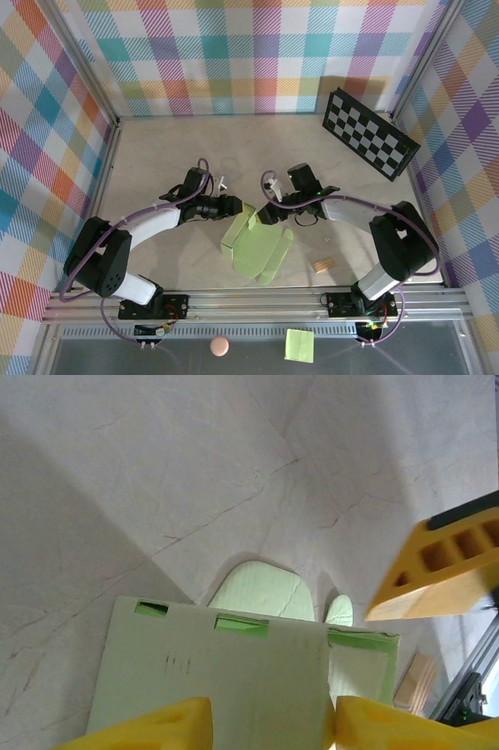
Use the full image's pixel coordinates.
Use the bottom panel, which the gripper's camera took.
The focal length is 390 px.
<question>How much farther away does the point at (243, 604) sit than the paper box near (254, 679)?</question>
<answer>0.105m</answer>
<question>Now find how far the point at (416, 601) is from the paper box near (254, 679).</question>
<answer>0.074m</answer>
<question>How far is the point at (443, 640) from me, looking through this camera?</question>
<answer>0.417m</answer>
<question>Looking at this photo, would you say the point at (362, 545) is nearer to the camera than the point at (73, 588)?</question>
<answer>nope</answer>
